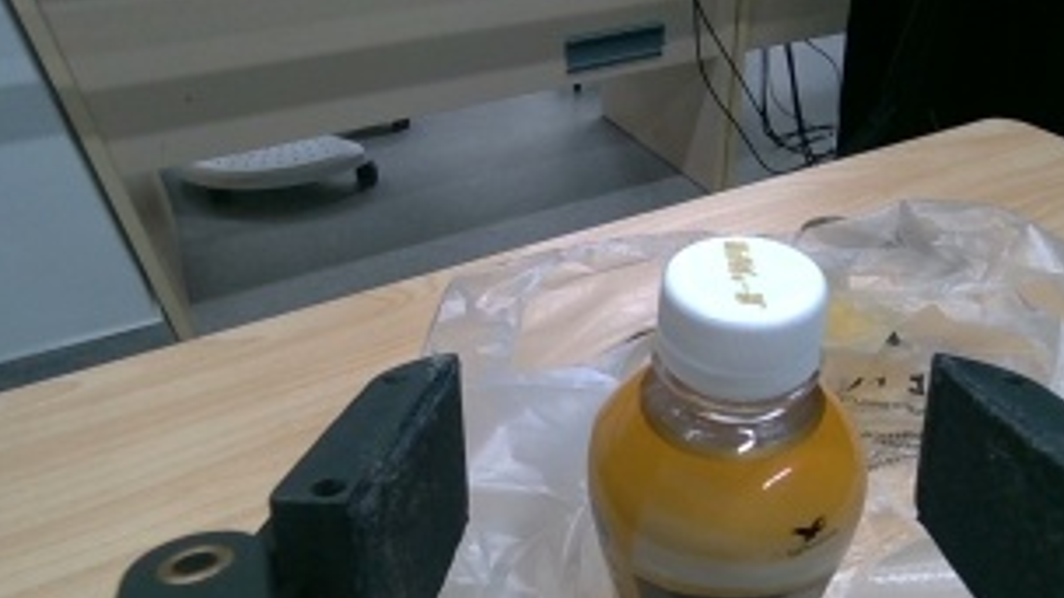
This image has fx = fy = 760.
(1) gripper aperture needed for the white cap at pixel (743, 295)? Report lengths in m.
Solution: 0.029 metres
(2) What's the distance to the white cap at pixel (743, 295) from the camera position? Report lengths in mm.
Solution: 131 millimetres
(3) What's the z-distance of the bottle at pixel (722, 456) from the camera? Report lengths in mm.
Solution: 141 millimetres
